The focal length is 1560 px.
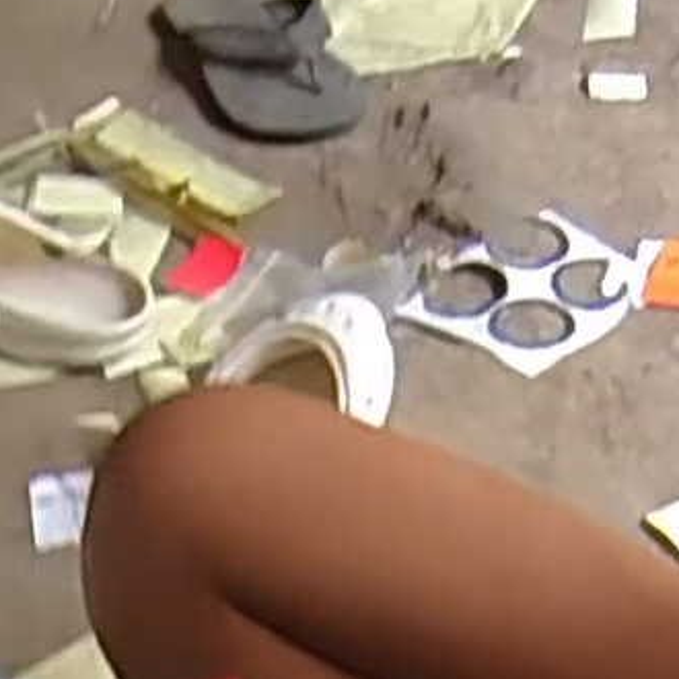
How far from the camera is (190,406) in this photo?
571 mm

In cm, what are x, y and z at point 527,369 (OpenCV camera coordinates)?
(11.7, 1.8, 97.0)

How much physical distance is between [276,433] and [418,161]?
2.107 ft

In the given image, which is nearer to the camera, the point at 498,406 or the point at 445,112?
the point at 498,406

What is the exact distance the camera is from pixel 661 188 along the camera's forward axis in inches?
43.27

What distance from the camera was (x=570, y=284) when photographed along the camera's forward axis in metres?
1.03

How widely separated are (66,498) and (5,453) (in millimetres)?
72

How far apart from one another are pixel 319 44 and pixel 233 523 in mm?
811

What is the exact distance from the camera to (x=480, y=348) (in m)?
0.99

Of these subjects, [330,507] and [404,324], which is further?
[404,324]

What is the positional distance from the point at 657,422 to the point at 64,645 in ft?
1.20

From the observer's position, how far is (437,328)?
101.3cm

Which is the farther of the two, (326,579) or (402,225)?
(402,225)

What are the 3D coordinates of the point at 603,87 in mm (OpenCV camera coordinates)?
(204, -194, 1210)

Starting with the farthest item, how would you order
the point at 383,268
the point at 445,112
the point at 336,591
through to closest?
1. the point at 445,112
2. the point at 383,268
3. the point at 336,591

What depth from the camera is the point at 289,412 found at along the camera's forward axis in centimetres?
56.5

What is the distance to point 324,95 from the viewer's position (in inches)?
49.29

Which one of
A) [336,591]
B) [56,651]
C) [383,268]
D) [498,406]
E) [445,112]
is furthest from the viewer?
[445,112]

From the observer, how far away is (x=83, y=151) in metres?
1.23

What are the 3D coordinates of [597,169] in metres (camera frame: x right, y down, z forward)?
(0.184, -0.121, 1.112)

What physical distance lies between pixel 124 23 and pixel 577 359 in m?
0.61

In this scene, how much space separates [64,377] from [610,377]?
35.3 centimetres

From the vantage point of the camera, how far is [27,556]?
881 millimetres
